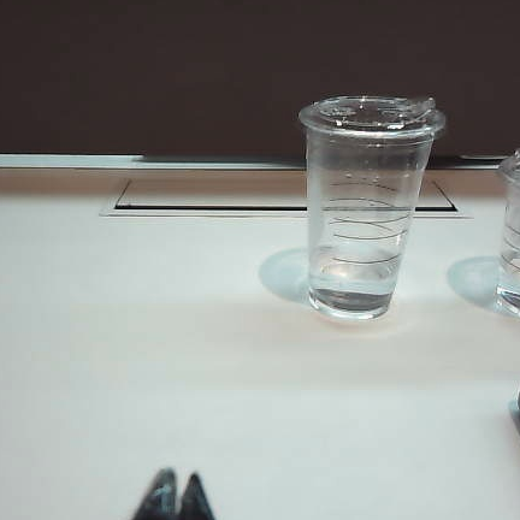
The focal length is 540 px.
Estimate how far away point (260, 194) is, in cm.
65.2
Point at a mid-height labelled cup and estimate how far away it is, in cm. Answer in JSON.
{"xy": [370, 142], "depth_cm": 33.5}
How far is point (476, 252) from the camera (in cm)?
51.2
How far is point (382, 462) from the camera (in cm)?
29.7
